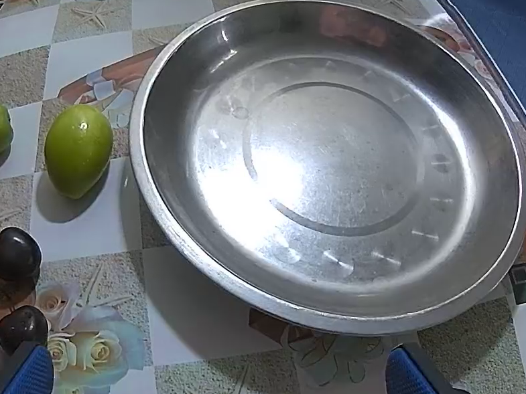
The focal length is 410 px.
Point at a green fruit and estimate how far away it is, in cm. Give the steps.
Location: (78, 143)
Edges: (55, 188), (98, 111)
Span in the image = √((98 − 55)² + (188 − 111)²) = 88 px
Actual span ≈ 4.9 cm
Depth = focal length × actual span / span in the image = 410 × 4.9 / 88 = 22.8 cm
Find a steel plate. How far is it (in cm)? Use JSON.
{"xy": [324, 161], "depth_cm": 23.8}
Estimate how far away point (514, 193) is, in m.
0.193
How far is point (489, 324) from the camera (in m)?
0.190
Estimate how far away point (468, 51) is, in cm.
28.6
